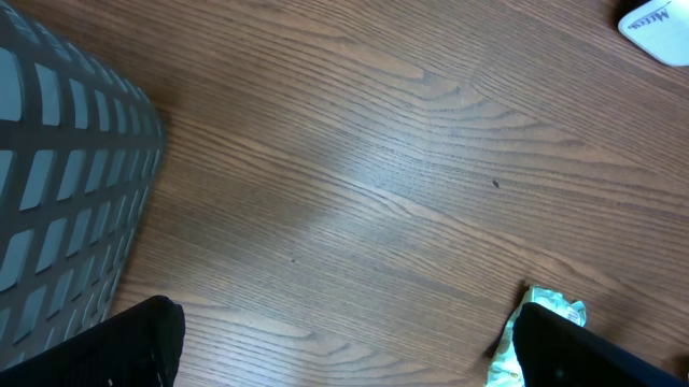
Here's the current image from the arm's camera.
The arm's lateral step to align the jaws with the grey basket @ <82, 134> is 123 millimetres to the left.
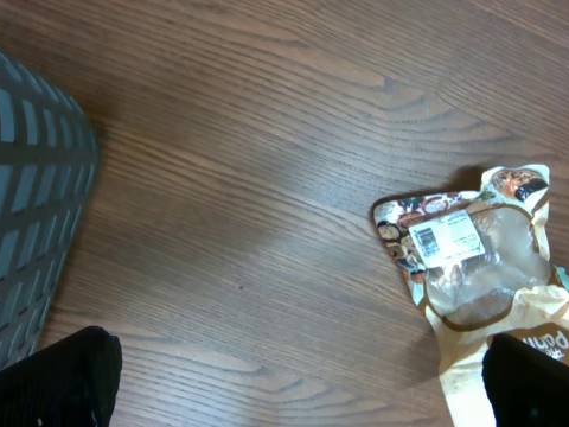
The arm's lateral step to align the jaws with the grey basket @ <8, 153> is 124 millimetres to the left.
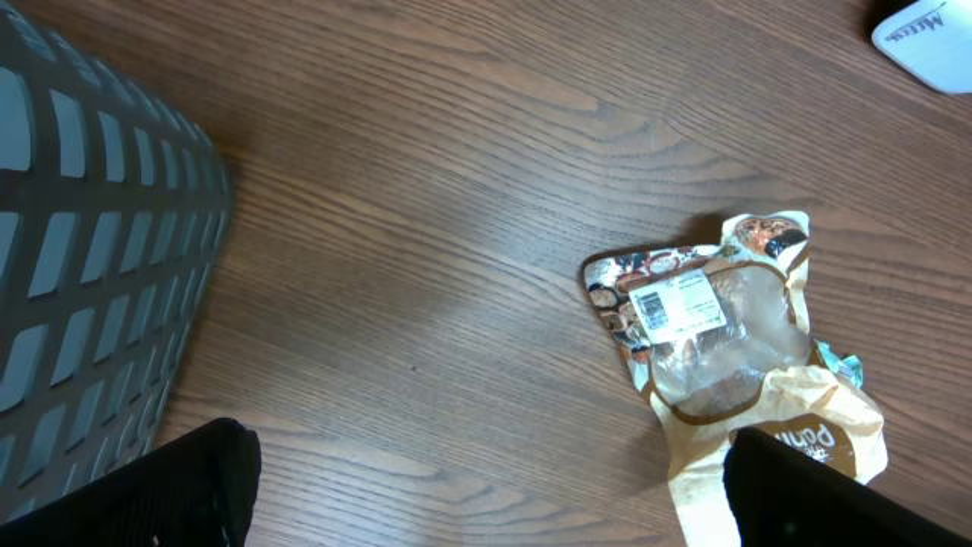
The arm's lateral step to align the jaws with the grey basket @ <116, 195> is 124 millimetres to the left.
